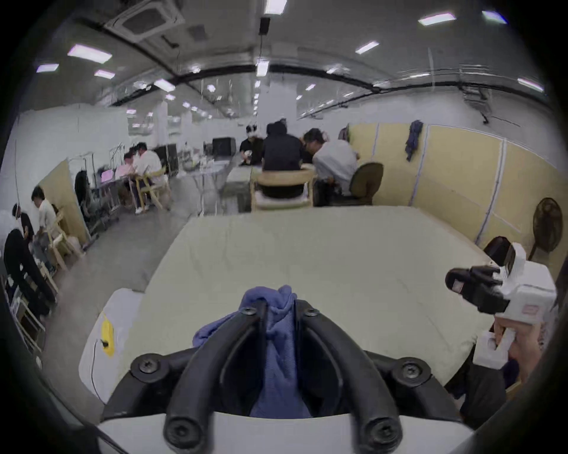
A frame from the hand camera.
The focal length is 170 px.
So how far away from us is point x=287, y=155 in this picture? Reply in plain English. From the look of it, point x=287, y=155 is 4.2 ft from the camera.
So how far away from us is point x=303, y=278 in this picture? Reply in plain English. From the look of it, point x=303, y=278 is 1.9 ft from the camera.
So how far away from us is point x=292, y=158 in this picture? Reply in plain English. From the look of it, point x=292, y=158 is 4.2 ft from the camera.
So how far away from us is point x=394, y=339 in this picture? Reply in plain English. From the look of it, point x=394, y=339 is 1.2 ft from the camera.
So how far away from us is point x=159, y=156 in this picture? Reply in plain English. From the look of it, point x=159, y=156 is 14.7 ft from the camera.
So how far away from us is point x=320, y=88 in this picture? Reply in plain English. From the look of it, point x=320, y=88 is 18.9 ft from the camera.
